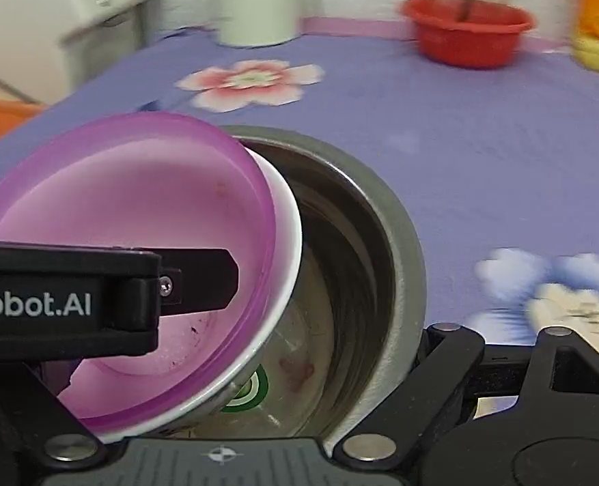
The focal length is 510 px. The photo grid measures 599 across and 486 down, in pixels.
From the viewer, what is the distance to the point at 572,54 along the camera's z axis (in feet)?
2.086

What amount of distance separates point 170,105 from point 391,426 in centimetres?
50.4

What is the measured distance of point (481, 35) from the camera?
545 millimetres

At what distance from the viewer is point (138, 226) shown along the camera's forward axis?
0.152 meters

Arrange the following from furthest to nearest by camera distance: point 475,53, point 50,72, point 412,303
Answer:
point 50,72
point 475,53
point 412,303

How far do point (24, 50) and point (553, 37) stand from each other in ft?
2.769

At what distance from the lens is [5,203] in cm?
13.9

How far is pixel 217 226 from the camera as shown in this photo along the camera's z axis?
14.6 centimetres

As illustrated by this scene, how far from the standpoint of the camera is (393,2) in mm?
727

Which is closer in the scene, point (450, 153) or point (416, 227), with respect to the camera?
point (416, 227)

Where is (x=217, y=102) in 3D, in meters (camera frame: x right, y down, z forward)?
(-0.085, -0.148, 0.519)

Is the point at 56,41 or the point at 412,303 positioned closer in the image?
the point at 412,303

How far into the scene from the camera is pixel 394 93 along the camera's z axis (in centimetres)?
52.8

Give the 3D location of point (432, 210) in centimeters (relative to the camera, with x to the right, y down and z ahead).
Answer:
(9.5, -2.1, 35.6)

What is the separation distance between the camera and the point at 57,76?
27.37 inches

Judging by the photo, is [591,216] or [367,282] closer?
[367,282]

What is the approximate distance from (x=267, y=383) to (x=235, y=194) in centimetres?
5.4

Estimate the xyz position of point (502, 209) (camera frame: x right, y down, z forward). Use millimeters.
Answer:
(150, -21, 354)

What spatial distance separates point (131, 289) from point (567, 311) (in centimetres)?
26.9

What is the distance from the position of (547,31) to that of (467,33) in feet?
0.796

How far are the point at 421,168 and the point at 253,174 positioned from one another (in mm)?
293

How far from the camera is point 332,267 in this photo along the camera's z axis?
15.5cm

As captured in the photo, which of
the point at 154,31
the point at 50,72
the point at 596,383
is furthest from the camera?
the point at 154,31
